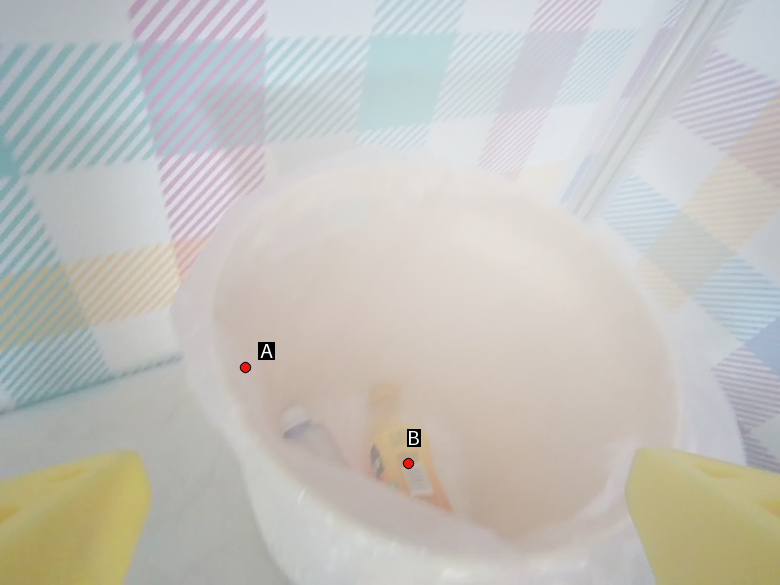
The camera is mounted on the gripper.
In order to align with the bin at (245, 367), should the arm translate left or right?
left
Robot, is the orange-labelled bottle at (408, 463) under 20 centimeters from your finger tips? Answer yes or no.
no
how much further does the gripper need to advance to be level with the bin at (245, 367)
13.1 centimeters
